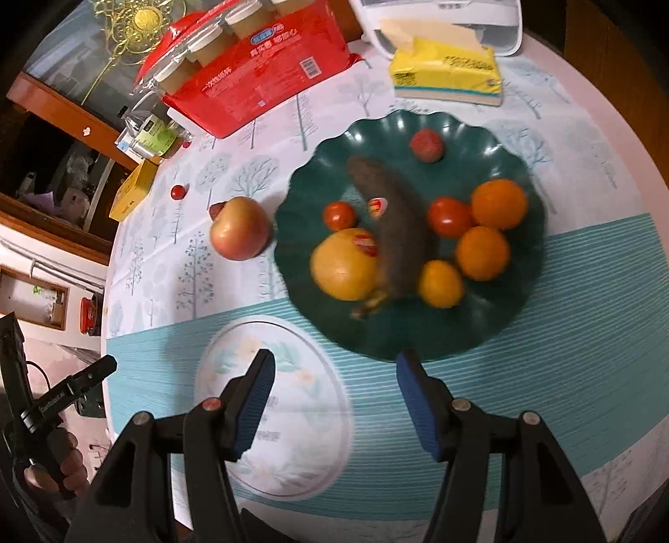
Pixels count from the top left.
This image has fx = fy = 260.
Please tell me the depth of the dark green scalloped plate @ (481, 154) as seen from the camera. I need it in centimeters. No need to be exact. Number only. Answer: 19
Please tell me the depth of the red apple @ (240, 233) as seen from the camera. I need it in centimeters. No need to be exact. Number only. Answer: 23
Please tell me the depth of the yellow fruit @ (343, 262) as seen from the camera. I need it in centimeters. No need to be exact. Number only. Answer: 18
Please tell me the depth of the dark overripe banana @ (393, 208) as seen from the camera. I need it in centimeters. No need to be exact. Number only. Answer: 18
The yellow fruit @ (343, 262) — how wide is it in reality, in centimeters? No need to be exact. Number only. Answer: 5
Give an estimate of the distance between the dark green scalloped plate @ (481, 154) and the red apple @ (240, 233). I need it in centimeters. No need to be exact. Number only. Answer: 24
